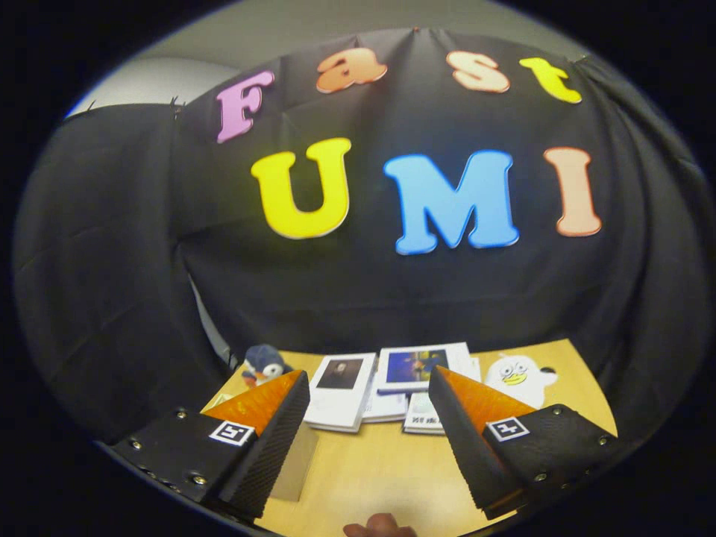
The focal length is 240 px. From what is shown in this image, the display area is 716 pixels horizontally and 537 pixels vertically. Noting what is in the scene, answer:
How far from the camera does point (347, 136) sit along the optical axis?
0.519m

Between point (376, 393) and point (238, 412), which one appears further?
point (376, 393)

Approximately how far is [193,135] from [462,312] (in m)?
1.172

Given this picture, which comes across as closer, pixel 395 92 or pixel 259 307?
pixel 395 92

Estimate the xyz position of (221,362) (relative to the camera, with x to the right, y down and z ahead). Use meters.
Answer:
(-0.757, 0.581, 1.063)

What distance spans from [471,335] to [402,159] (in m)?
0.589

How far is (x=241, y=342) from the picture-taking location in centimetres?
92.1

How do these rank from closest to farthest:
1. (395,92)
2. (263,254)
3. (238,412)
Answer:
(238,412) → (395,92) → (263,254)

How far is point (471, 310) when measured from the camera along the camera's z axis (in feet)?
1.982

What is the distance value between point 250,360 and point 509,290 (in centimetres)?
69.2

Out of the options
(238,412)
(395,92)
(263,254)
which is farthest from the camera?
(263,254)

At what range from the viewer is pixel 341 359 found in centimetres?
62.7

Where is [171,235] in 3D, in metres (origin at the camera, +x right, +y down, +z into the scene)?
(-0.818, -0.168, 0.800)

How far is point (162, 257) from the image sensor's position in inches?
30.24

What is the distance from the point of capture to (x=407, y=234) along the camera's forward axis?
0.580 m

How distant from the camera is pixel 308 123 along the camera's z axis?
20.87 inches

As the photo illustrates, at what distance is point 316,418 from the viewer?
0.424 meters

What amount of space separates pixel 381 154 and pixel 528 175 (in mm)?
369

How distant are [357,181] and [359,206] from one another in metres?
0.072

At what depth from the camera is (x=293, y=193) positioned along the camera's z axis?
24.22 inches

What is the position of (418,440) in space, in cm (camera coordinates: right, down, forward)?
(12.9, 44.3, 38.9)

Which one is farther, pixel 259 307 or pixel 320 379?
pixel 259 307

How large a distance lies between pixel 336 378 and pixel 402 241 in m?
0.434
